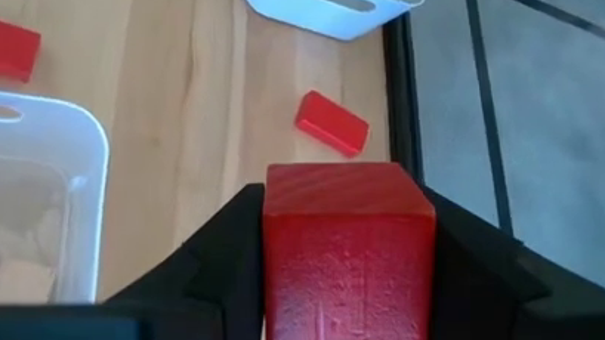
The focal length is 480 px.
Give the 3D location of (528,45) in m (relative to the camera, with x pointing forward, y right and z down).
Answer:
(2.126, 0.997, -0.554)

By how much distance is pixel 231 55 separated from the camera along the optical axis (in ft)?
1.242

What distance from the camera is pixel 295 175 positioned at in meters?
0.105

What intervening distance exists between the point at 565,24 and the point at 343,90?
236.1 cm

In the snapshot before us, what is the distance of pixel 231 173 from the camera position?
35.6 cm

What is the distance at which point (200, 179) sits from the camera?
34.2cm

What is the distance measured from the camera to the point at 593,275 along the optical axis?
6.397 feet

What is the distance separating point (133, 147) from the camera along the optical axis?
1.057 feet

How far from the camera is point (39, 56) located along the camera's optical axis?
0.991 ft

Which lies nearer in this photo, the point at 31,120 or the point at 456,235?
the point at 456,235

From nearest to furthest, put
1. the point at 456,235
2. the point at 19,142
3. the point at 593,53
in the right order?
1. the point at 456,235
2. the point at 19,142
3. the point at 593,53

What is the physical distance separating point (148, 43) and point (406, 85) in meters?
0.236

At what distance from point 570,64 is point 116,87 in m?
2.413

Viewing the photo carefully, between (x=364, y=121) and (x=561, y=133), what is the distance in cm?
195.0

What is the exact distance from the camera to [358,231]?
87 millimetres

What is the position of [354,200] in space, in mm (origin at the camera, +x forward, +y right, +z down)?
(92, 10, 6)

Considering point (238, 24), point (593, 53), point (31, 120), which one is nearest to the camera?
point (31, 120)

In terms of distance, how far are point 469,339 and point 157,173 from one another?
0.932ft

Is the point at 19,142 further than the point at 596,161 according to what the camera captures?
No

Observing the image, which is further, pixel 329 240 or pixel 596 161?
pixel 596 161

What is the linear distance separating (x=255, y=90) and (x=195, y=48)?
0.057 metres

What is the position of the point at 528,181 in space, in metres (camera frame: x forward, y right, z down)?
(1.883, 0.863, 0.039)

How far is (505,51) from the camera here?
202.0cm
